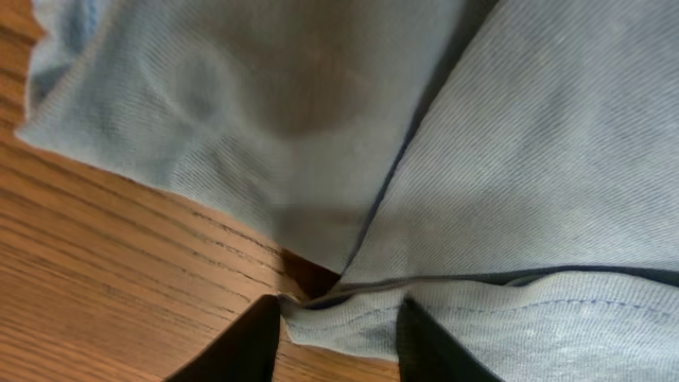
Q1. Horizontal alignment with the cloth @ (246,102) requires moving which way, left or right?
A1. left

